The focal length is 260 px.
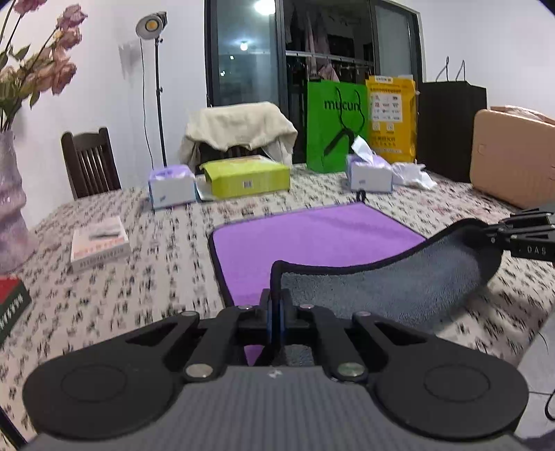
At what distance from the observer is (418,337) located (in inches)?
2.70

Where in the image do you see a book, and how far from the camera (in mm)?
(99, 243), 319 mm

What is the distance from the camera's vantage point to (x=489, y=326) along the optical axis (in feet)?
0.57

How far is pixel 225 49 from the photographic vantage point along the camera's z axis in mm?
1756

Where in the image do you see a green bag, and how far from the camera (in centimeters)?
(336, 124), 68.3 centimeters

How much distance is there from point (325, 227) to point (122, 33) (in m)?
1.88

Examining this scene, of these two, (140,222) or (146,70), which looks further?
(146,70)

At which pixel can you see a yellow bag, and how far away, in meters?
(391, 117), 0.708 meters

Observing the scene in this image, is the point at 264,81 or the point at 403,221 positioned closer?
the point at 403,221

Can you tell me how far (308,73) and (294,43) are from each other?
1.540 ft

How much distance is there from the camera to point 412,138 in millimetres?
735

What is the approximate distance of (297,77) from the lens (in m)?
2.86

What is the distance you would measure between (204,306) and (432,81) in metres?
3.32

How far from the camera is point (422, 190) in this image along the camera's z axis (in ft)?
1.87

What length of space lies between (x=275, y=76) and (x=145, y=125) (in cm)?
116.7

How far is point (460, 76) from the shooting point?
2264mm

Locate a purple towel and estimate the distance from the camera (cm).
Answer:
(313, 239), 34.9 cm

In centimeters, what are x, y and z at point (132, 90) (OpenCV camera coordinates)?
(-100.6, -98.9, 141.9)

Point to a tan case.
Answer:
[513, 156]

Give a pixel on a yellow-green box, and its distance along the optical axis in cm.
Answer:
(247, 178), 53.5 cm

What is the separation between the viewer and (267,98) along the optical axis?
2061mm

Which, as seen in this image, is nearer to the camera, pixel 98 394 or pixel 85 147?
pixel 98 394

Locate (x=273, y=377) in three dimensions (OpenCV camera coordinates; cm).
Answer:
(-0.1, 3.6, 5.6)
